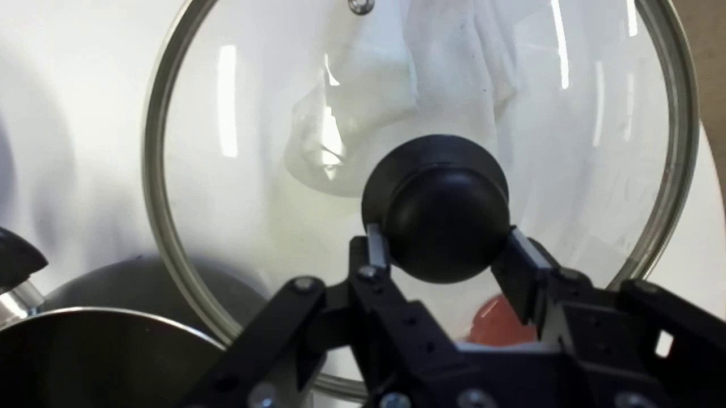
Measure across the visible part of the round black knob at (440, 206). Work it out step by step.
Real size ≈ 5.8 cm
Opposite edges: (396, 148), (486, 268)
Size in the image = √((486 − 396)² + (268 − 148)²) = 150 px
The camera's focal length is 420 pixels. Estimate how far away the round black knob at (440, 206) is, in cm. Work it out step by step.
Depth = focal length × real size ÷ size in the image = 420 × 5.8 ÷ 150 = 16.2 cm
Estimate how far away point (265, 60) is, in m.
0.31
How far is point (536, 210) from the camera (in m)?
0.34
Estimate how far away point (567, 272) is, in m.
0.13
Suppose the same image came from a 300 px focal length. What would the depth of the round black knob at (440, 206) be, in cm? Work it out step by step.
Depth = focal length × real size ÷ size in the image = 300 × 5.8 ÷ 150 = 11.6 cm
